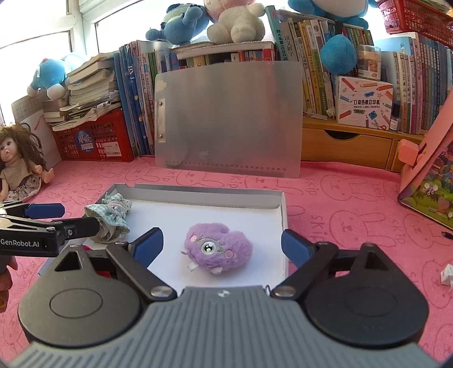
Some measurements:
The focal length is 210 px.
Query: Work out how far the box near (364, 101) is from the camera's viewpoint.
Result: 315 mm.
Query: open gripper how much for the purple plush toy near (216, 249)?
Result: 74 mm.
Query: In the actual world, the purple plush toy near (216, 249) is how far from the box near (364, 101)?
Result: 367 mm.
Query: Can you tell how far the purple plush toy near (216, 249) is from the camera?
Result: 214 mm.
